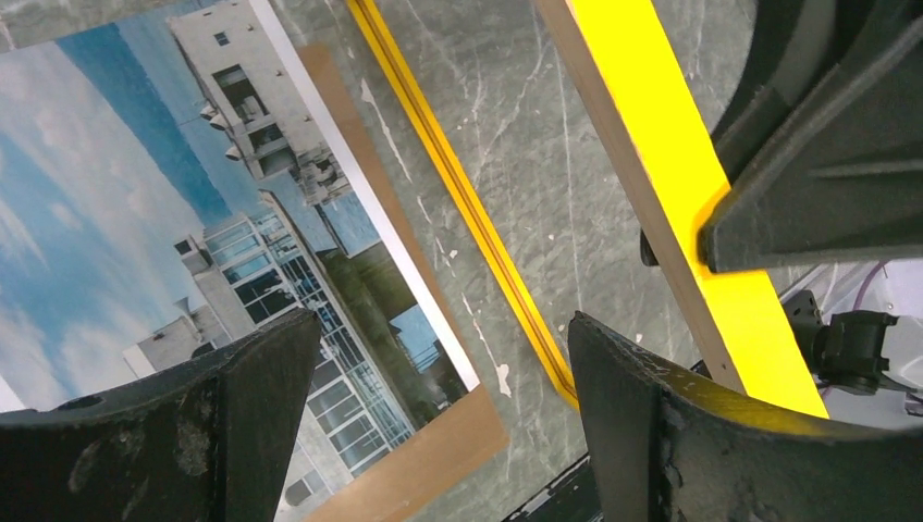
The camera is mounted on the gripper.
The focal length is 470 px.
Compared with the jaws, is the pane at x=347, y=408 on the left or the right?
Hmm, left.

How much farther forward along the gripper's pointing direction is the pane at x=347, y=408 than the fingertips?
I'd say 7.4cm.

